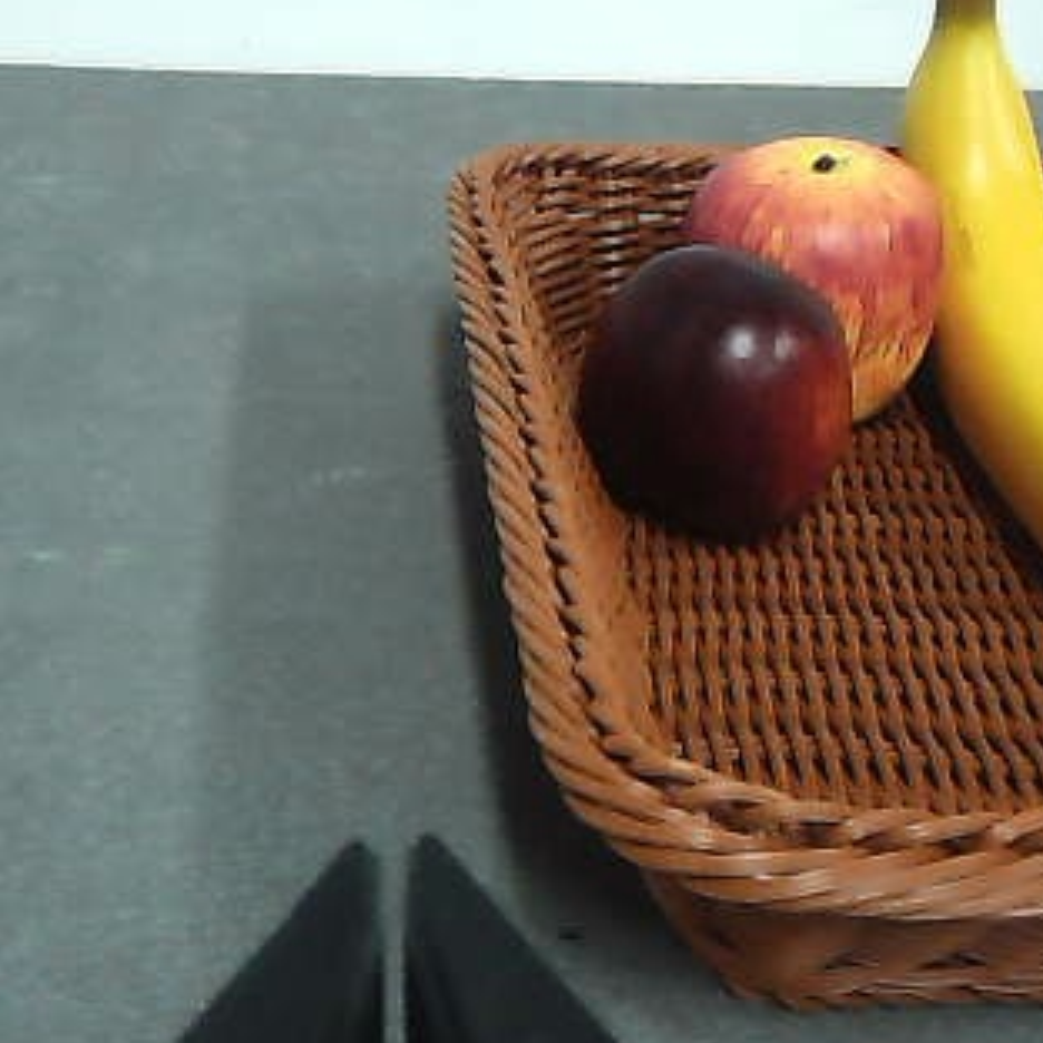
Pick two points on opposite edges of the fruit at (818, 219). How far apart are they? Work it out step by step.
True size ~ 6.7 cm
Endpoints: (754, 148), (928, 342)
Size in the image = sqrt((928 - 754)**2 + (342 - 148)**2) = 261 px
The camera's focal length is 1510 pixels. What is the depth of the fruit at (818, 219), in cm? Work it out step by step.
Distance = focal length * true size / size in the image = 1510 * 6.7 / 261 = 38.8 cm
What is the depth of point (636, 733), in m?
0.222
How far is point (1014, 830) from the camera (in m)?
0.209
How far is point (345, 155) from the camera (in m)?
0.606
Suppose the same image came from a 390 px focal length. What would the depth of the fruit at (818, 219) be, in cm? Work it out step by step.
Distance = focal length * true size / size in the image = 390 * 6.7 / 261 = 10.0 cm
